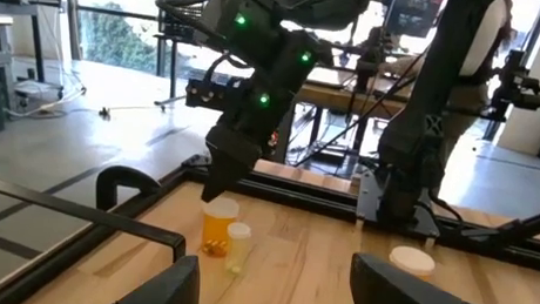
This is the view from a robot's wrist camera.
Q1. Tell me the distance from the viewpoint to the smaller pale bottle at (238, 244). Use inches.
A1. 17.4

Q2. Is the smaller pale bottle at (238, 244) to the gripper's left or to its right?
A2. left

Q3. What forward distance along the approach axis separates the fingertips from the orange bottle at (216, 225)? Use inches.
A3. 13.4

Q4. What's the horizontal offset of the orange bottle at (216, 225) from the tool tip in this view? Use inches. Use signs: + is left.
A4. +1.6

